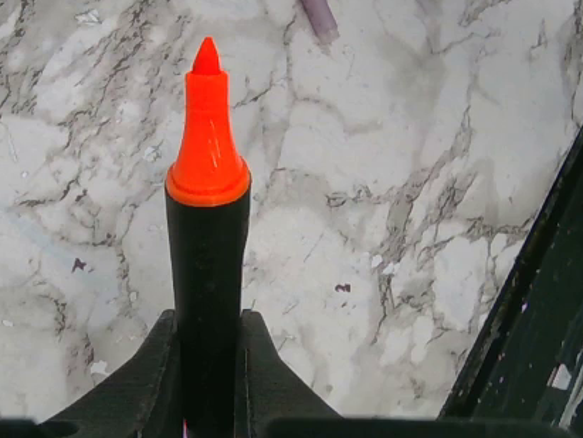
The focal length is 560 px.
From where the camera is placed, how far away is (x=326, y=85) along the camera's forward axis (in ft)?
1.022

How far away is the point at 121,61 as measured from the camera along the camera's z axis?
10.27 inches

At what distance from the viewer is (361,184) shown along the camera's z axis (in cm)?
31.4

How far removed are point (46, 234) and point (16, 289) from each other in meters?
0.027

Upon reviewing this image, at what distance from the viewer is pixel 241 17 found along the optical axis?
29.3cm

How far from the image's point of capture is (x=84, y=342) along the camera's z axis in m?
0.237

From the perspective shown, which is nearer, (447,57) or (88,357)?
(88,357)

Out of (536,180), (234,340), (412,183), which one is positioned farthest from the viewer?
(536,180)

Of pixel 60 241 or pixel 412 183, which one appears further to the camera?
pixel 412 183

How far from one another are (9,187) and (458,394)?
267 millimetres

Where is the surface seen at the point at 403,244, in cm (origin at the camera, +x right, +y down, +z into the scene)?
(6.3, 1.5, 32.2)

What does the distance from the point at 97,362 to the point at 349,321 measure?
133mm

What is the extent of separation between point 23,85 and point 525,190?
301 mm

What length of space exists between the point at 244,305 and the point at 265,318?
0.013 metres

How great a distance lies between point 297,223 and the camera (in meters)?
0.293

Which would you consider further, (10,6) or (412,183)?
(412,183)

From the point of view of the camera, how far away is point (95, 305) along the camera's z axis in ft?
0.791

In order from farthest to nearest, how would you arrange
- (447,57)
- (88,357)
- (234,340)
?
(447,57) → (88,357) → (234,340)

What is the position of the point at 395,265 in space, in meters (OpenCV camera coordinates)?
(0.057, 0.027, 0.318)

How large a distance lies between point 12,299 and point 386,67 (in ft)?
0.776

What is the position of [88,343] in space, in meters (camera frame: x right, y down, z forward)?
(-0.090, 0.056, 0.238)

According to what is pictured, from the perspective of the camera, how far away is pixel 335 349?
0.294 m

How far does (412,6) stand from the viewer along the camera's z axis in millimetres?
346
